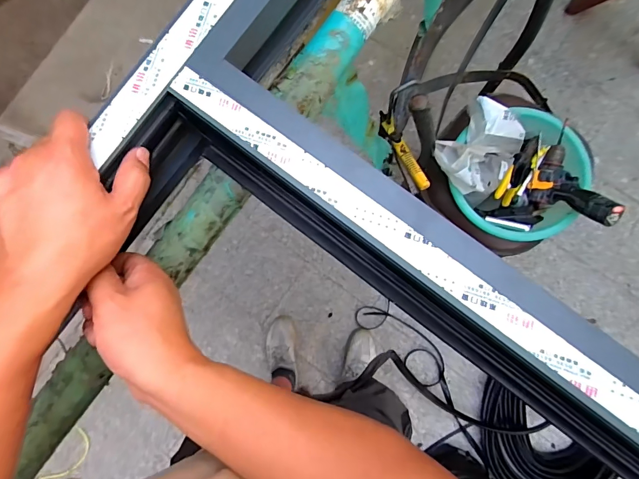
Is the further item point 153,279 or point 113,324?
point 153,279

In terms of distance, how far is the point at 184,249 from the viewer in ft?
1.309

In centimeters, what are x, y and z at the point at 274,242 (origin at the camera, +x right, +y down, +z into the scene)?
(-17.1, 1.1, 148.4)

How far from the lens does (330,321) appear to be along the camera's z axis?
4.674ft

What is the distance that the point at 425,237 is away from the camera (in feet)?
0.996

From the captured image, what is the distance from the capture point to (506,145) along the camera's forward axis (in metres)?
0.931

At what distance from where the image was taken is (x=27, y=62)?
1.573 meters

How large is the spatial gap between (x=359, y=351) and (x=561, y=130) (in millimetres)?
899

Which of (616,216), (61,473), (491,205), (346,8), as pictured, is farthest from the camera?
(61,473)

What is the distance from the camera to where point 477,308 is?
0.958 feet

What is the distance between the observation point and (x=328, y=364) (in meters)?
1.397

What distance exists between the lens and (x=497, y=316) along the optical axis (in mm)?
291

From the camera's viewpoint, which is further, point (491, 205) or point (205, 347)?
point (205, 347)

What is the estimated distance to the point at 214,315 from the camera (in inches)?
56.95

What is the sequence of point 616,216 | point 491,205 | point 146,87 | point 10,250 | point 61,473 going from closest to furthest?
point 10,250 → point 146,87 → point 616,216 → point 491,205 → point 61,473

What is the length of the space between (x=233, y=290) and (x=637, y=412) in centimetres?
130.5

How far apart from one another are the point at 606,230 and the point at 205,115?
1634 millimetres

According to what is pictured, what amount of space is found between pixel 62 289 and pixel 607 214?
938 mm

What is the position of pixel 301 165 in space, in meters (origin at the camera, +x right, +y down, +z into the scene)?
(-0.014, -0.061, 0.318)

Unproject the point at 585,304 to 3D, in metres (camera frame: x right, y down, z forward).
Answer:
(0.955, 0.234, 1.392)

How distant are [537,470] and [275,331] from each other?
100.0 centimetres

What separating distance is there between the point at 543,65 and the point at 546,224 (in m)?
1.044

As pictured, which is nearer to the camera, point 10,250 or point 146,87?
point 10,250
